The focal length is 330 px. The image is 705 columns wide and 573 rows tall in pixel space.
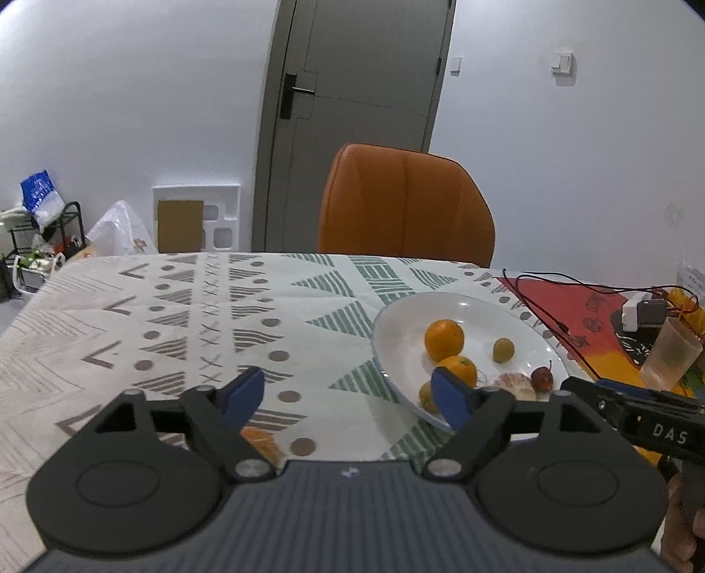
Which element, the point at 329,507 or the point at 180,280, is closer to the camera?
the point at 329,507

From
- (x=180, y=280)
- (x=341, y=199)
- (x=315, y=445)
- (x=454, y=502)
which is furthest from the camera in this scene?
(x=341, y=199)

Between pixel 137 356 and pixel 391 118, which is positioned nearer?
pixel 137 356

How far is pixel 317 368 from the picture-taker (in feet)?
0.931

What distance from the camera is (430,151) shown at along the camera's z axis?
1607 millimetres

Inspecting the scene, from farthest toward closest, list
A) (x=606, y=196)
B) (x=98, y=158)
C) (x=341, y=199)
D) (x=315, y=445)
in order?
(x=98, y=158) → (x=606, y=196) → (x=341, y=199) → (x=315, y=445)

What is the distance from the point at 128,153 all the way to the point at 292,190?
0.884m

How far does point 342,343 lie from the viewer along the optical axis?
1.041ft

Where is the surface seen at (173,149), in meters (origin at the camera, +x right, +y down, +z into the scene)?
(-0.846, -0.694, 1.300)

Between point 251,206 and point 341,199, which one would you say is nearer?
point 341,199

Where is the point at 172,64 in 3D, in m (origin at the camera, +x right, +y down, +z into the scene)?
(-0.824, -1.067, 1.071)

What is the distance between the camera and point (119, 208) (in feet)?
3.990

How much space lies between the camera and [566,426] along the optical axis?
78 millimetres

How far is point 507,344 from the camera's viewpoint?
0.319 metres

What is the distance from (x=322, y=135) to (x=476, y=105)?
746 millimetres

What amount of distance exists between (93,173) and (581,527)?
1.897 m

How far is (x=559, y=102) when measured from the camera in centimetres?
77.9

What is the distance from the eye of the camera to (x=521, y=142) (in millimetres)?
995

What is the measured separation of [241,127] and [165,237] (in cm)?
65.9

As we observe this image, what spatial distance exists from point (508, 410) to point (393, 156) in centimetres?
74.4

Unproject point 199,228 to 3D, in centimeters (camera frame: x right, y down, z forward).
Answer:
(-74.5, -32.4, 148.6)

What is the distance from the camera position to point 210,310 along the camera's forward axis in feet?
1.070

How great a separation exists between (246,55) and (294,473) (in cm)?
164.8
